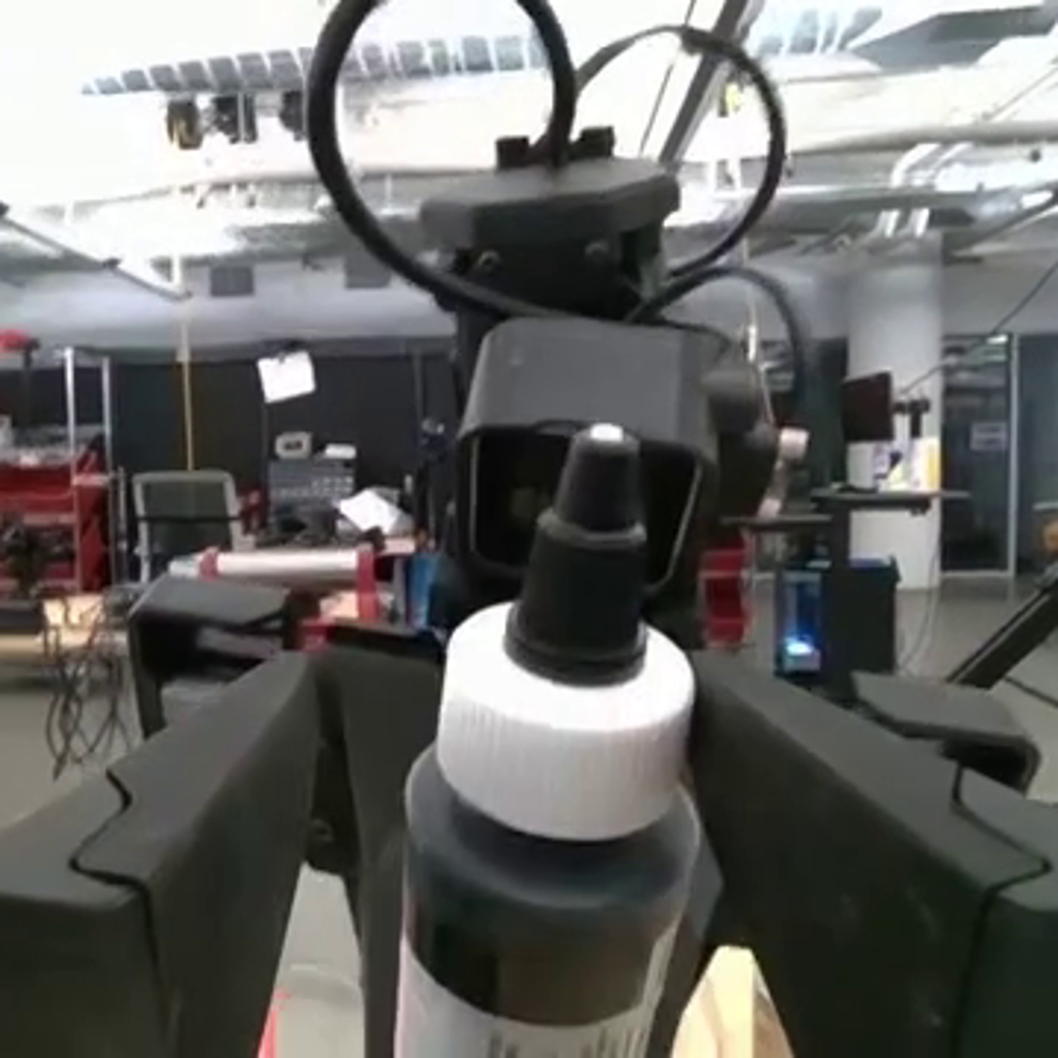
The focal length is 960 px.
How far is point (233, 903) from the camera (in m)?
0.077
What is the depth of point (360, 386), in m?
4.683
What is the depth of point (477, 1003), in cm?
10.7
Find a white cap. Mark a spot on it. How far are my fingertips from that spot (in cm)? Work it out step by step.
Where the fingertips would meet: at (507, 704), depth ≈ 11.0 cm
White cap: at (559, 750), depth ≈ 9.5 cm
Ahead = object depth − fingertip depth = 9.5 − 11.0 = -1.5 cm
Right of the fingertips ≈ 0.4 cm
Down from the fingertips ≈ 0.2 cm
Total distance = √(ahead² + right² + down²) = √((-1.5)² + 0.4² + 0.2²) = 1.6 cm
